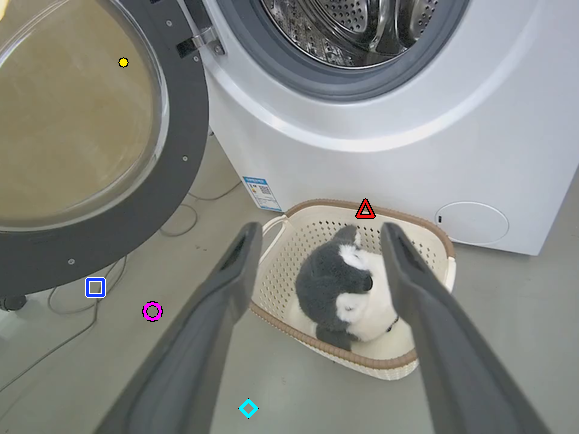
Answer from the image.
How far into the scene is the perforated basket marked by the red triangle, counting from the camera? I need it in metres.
0.507
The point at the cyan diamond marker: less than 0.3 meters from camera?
No.
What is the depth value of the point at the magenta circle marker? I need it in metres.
0.717
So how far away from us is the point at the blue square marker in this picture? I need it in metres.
0.856
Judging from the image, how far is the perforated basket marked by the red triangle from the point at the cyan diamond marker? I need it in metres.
0.390
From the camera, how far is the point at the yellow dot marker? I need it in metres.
0.400
